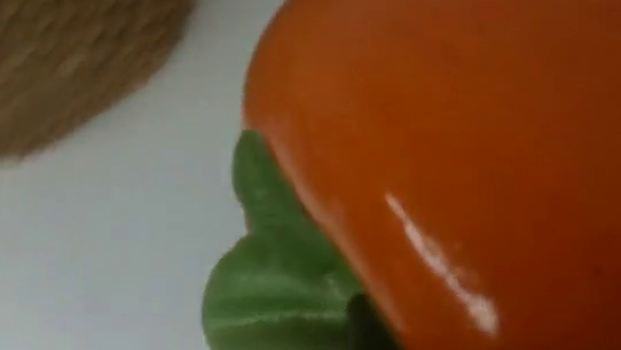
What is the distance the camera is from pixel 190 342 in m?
0.319

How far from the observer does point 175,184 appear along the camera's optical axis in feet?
1.056

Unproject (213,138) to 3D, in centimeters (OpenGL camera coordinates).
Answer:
(-3.0, 1.1, -31.6)

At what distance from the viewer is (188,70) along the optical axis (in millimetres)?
319

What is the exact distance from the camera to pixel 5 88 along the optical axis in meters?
0.267

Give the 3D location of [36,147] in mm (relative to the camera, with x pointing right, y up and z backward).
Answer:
(-86, 9, -322)

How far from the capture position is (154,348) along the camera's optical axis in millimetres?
324

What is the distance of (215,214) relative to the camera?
317 mm

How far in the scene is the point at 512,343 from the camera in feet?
0.300

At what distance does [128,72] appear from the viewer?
11.78 inches

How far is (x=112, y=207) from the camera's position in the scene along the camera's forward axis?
13.04 inches

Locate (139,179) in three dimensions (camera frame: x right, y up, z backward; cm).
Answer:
(-5.4, -0.2, -32.7)
